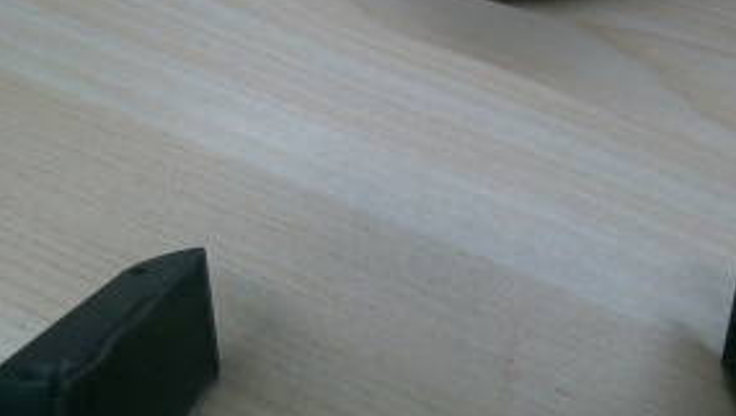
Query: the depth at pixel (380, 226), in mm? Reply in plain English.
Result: From the viewpoint of this photo, pixel (380, 226) is 112 millimetres away.
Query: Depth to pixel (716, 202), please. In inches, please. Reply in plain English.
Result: The range from the camera to pixel (716, 202) is 4.2 inches.
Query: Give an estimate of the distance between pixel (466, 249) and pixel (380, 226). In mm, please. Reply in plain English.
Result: The distance of pixel (466, 249) from pixel (380, 226) is about 17 millimetres.
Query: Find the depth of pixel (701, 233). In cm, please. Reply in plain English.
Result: Pixel (701, 233) lies at roughly 10.5 centimetres from the camera.
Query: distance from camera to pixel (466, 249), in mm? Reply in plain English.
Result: The camera is separated from pixel (466, 249) by 107 millimetres.
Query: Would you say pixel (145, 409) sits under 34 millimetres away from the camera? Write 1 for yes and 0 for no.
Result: 0
